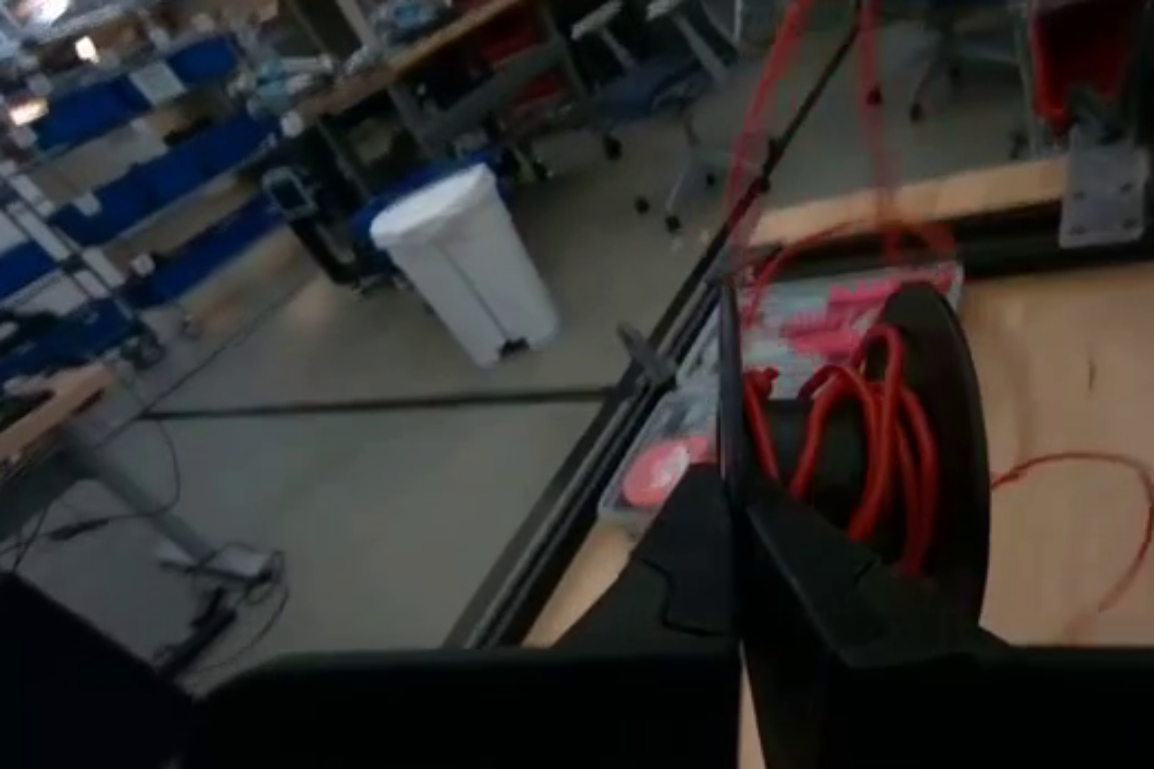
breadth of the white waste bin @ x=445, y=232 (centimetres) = 38.8
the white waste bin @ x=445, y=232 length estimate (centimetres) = 63.3
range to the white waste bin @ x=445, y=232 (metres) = 2.320
